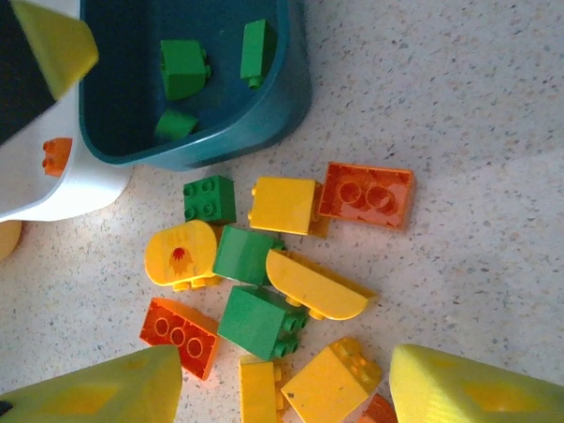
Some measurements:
> From the end effector's own viewpoint, up or down to point at the yellow brick at (339, 379)?
Down
> What is the separation between the fingertips and the green brick at (260, 323)? A rough figure will do.
0.12 metres
> What's the range from the camera to the yellow brick at (339, 379)? A rough figure will do.
0.19 metres
> Do you need to move left to be aligned with the yellow brick at (339, 379)? Return a boolean.
False
